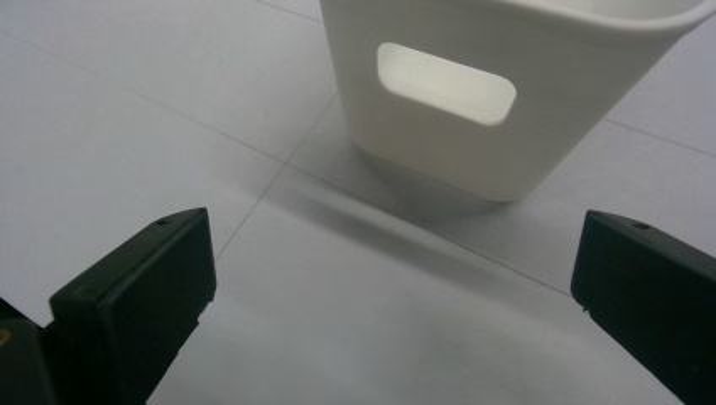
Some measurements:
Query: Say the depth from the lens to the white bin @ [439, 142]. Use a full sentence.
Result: The white bin @ [439, 142] sits 134 millimeters from the camera.
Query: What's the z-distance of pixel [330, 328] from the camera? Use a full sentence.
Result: The camera sees pixel [330, 328] at a depth of 142 millimeters.
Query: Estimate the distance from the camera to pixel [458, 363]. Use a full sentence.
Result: The distance from the camera to pixel [458, 363] is 134 millimeters.
